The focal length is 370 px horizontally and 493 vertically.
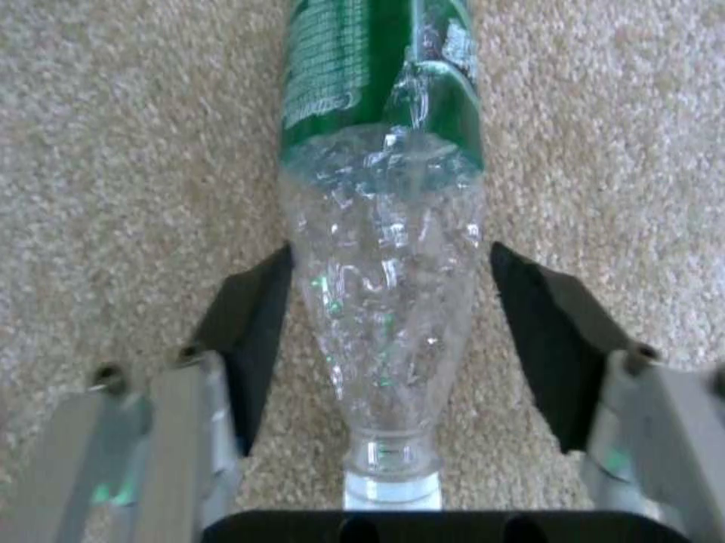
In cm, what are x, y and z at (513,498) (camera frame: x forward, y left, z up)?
(13.4, -5.6, -6.6)

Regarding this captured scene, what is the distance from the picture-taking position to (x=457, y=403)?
0.14m

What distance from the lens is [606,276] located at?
141 millimetres

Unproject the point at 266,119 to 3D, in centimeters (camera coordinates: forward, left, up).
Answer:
(15.3, 4.0, 4.5)

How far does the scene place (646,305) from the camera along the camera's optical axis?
0.459ft

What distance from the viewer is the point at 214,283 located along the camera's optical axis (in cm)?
14.2

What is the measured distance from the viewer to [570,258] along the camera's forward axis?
5.56 inches

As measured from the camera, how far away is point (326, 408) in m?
0.14

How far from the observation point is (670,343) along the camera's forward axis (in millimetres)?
140

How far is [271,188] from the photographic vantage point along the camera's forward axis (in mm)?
150

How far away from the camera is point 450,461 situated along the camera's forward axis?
0.13 m
